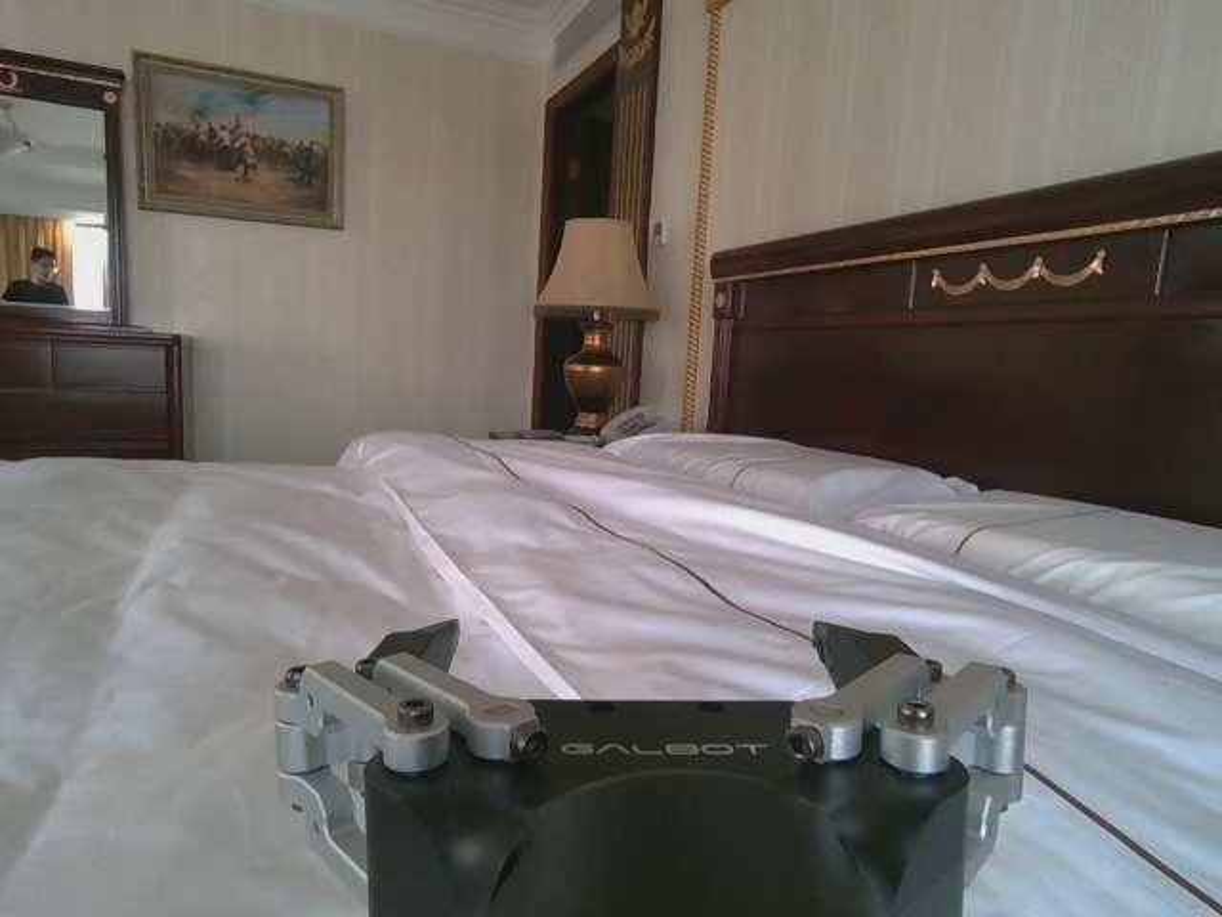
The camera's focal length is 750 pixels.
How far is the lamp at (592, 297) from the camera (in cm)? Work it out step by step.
Real span ≈ 57.3 cm
Endpoints: (570, 220), (618, 385)
Span in the image = √((618 - 570)² + (385 - 220)²) = 172 px
Distance = focal length × real span / span in the image = 750 × 57.3 / 172 = 249.9 cm
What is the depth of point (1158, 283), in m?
1.107
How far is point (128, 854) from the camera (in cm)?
35.2
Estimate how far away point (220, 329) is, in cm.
320.3
